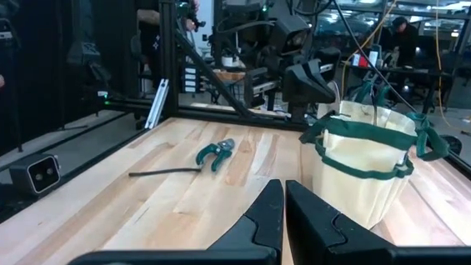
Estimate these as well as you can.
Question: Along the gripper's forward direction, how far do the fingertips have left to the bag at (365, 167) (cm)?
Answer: 20.1cm more.

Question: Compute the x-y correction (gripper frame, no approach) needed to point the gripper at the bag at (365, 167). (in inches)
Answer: Move the gripper 4.4in to the right and 3.1in down.

